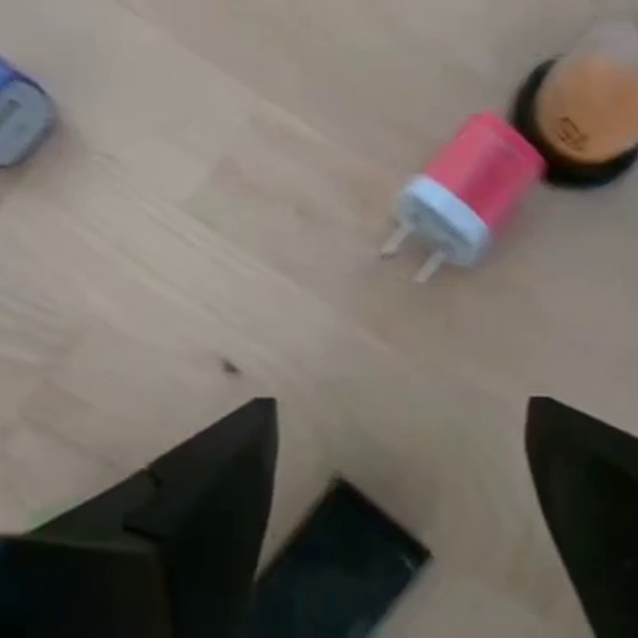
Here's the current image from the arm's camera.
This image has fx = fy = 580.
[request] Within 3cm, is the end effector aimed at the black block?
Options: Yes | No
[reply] No
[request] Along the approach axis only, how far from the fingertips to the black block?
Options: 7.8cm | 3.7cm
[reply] 3.7cm
